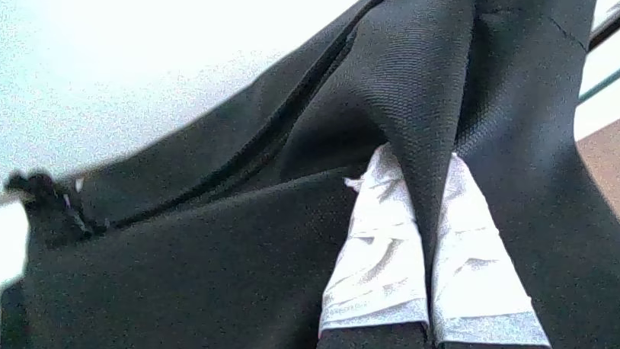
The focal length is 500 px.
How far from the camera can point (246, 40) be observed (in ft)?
1.439

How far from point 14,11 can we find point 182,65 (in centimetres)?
11.7

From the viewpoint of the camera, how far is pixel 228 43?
43.2 cm

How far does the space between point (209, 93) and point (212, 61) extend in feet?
0.099

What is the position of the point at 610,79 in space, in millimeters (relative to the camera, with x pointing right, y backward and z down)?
(399, -612, -126)

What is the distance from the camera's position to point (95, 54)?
15.46 inches

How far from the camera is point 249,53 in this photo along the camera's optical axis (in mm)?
436

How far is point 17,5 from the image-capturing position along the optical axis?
38.1cm

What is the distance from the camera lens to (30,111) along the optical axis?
1.193 feet

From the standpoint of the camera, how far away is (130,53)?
402 mm

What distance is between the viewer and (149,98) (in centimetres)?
39.2

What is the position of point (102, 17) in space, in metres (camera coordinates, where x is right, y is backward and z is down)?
(-0.157, -0.405, -0.121)

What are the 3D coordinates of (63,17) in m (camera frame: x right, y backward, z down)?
(-0.181, -0.394, -0.117)

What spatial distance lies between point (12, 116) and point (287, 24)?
0.746 ft

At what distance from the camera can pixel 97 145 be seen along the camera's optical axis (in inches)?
14.56

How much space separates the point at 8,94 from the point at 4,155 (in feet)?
0.141
